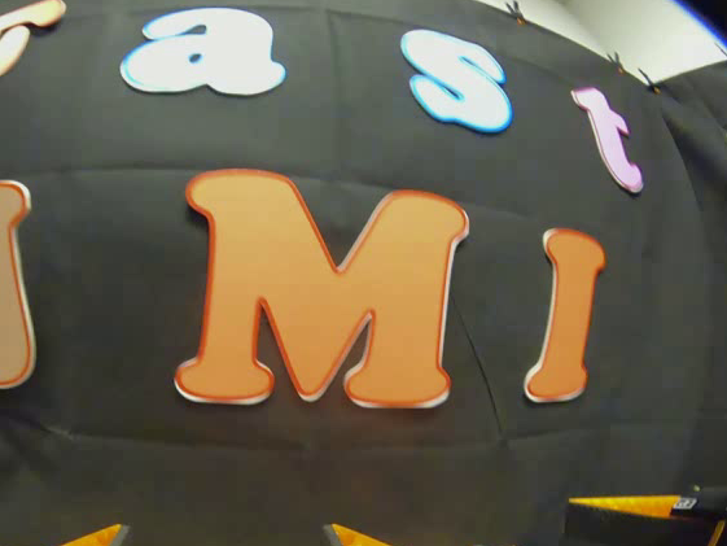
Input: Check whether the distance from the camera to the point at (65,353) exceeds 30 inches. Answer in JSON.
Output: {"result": false}
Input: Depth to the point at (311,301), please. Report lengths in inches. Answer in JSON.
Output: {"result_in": 19.0}
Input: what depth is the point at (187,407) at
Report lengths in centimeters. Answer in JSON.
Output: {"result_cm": 44.5}
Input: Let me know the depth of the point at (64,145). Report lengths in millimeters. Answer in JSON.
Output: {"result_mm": 406}
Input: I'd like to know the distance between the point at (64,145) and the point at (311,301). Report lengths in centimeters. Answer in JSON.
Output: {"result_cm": 39.0}
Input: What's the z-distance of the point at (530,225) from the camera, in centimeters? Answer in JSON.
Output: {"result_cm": 60.1}
